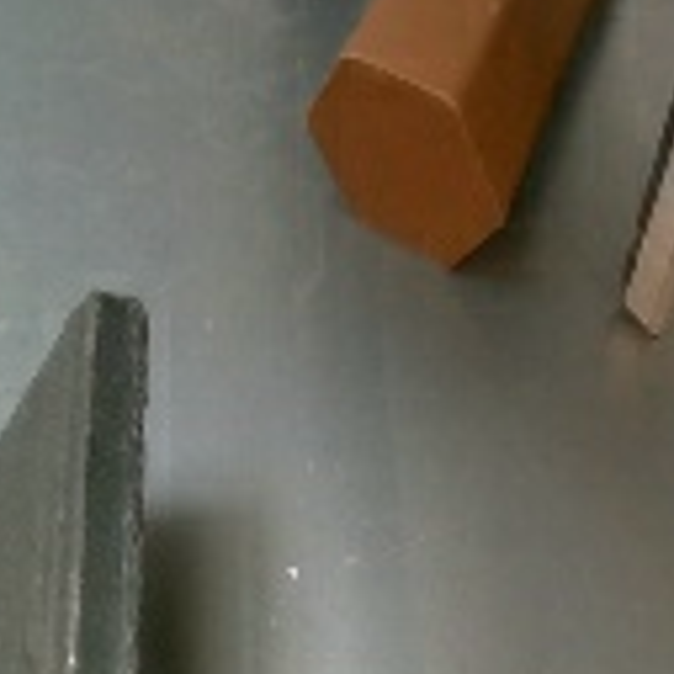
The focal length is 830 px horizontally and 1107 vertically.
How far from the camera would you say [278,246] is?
136 mm

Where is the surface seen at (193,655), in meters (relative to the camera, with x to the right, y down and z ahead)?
(-0.018, 0.030, 0.111)

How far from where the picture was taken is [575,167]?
0.14 meters

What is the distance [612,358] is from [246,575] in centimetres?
5.9

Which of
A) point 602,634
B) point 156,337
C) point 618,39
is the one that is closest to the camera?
point 602,634

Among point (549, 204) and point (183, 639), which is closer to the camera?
point (183, 639)

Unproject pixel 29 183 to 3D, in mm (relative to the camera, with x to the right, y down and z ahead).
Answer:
(-52, -20, 145)

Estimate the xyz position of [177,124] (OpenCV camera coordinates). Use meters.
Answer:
(-0.028, -0.028, 0.148)

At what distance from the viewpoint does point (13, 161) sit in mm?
147

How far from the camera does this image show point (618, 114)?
0.14 meters

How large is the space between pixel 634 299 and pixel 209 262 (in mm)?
67

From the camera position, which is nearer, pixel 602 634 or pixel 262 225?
pixel 602 634

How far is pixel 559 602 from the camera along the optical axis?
11.0 centimetres

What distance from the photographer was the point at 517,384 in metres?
0.12

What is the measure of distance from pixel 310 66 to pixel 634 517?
0.271 feet

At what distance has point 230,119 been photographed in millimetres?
148

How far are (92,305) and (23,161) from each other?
0.222 feet

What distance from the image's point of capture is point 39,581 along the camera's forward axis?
3.24 inches

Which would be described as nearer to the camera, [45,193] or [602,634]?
[602,634]

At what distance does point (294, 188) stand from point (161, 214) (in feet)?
0.07

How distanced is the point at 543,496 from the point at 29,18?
118mm

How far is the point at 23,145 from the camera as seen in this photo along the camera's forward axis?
0.15 metres

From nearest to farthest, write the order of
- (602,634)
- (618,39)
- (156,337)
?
(602,634) → (156,337) → (618,39)
